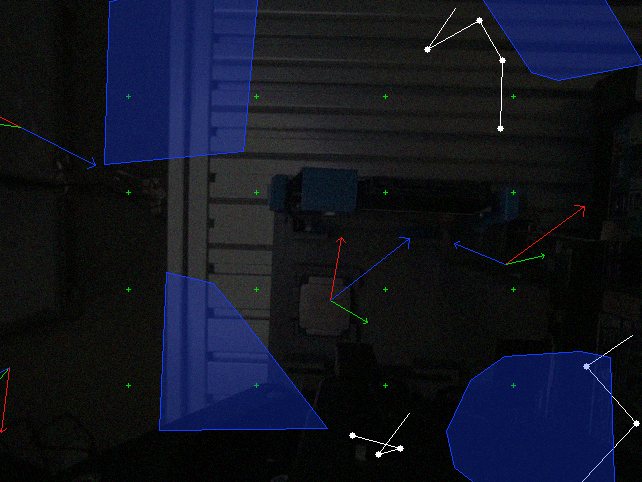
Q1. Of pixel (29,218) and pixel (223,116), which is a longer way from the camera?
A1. pixel (29,218)

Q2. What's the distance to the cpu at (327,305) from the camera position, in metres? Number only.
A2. 0.328

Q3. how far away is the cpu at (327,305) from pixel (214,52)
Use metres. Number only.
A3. 0.238

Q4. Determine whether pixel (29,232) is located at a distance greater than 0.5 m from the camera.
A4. Yep

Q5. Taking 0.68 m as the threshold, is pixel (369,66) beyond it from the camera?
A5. Nope

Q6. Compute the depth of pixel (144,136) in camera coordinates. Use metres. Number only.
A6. 1.135

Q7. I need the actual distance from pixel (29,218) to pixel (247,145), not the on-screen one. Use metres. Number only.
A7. 0.981

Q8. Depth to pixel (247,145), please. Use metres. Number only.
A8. 0.344

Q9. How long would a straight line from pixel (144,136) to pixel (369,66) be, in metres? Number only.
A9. 0.982

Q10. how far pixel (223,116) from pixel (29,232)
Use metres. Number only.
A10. 0.973

